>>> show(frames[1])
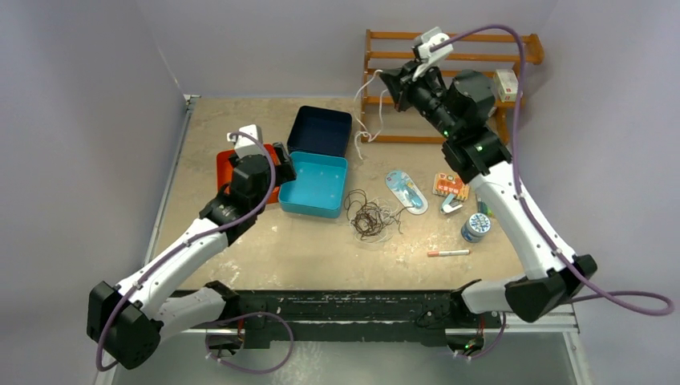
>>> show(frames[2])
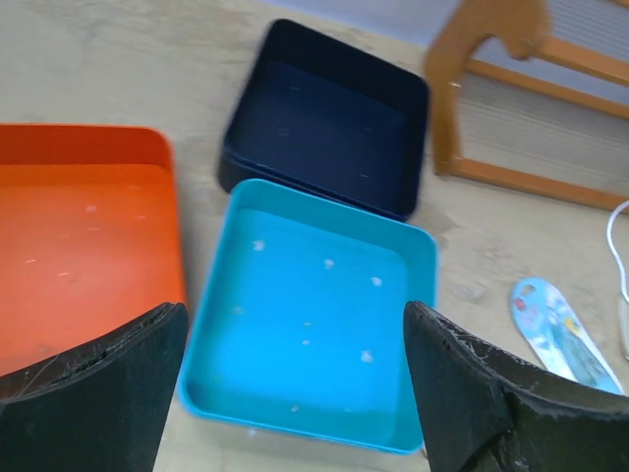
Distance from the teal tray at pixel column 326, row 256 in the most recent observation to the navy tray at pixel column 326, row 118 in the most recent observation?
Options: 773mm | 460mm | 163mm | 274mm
163mm
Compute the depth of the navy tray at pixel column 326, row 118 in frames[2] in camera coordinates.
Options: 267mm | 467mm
467mm
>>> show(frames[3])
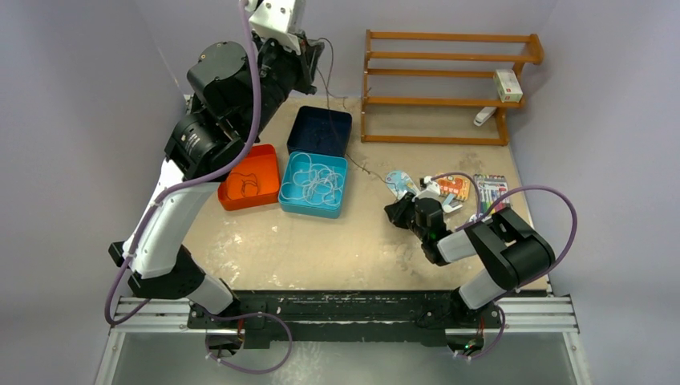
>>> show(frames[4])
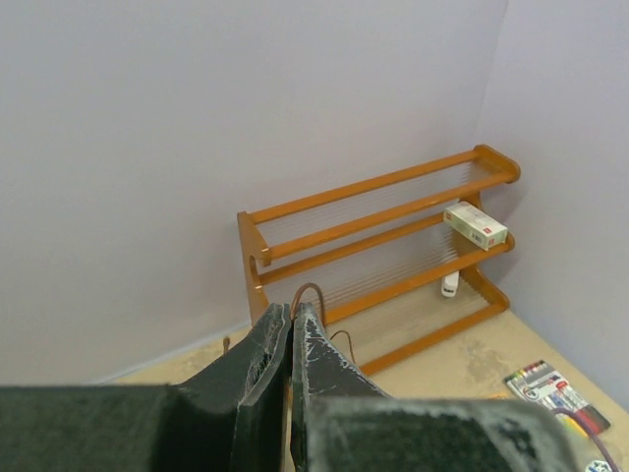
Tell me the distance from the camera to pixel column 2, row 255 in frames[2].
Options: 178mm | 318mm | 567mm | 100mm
318mm
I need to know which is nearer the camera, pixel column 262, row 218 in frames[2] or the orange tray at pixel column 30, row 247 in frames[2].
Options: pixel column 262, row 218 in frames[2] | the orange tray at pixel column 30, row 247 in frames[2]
the orange tray at pixel column 30, row 247 in frames[2]
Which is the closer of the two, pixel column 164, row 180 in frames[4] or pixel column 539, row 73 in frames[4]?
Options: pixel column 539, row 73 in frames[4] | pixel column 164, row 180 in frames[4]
pixel column 164, row 180 in frames[4]
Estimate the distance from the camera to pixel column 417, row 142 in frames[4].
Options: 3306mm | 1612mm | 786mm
786mm
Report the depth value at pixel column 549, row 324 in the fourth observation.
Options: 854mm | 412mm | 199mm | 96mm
854mm
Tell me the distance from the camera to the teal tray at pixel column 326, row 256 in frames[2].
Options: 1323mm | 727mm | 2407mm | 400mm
400mm
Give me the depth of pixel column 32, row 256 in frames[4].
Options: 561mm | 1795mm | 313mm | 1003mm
561mm
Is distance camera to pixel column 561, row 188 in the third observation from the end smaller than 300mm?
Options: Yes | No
No
